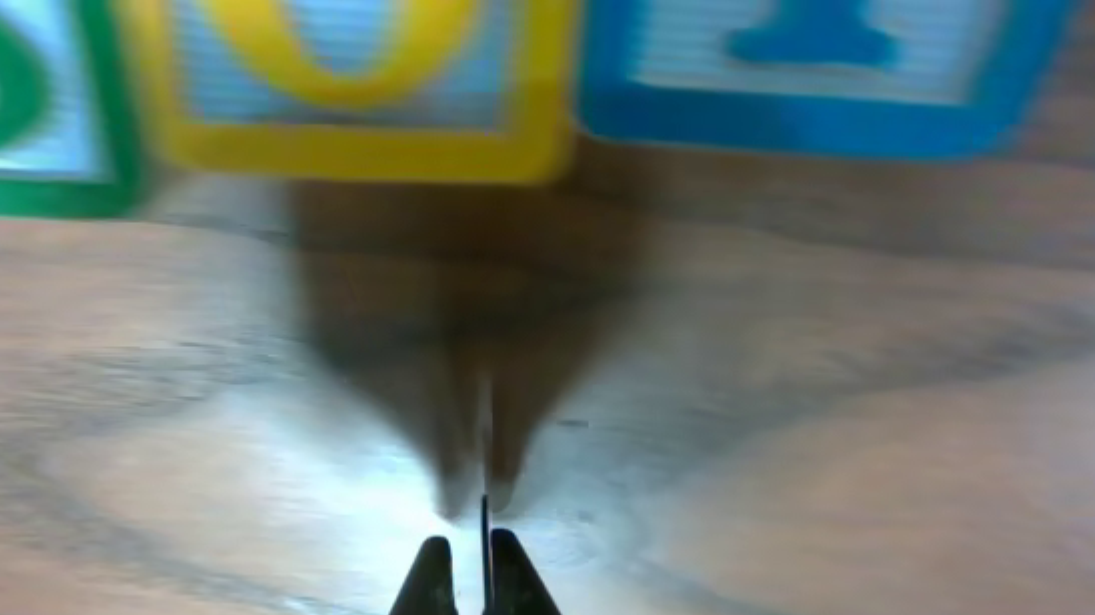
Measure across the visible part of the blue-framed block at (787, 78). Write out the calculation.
Physical span ≈ 3.0 cm
Opposite edges: (581, 78), (1041, 78)
Span in the image = 1041 - 581 = 460 px
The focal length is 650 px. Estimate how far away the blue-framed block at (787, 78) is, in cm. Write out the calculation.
Distance = focal length * physical span / span in the image = 650 * 3.0 / 460 = 4.2 cm
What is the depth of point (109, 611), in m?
0.123
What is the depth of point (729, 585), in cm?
11.0
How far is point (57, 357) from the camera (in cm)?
9.4
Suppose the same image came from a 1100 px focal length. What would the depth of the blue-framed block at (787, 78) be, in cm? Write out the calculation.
Distance = focal length * physical span / span in the image = 1100 * 3.0 / 460 = 7.2 cm
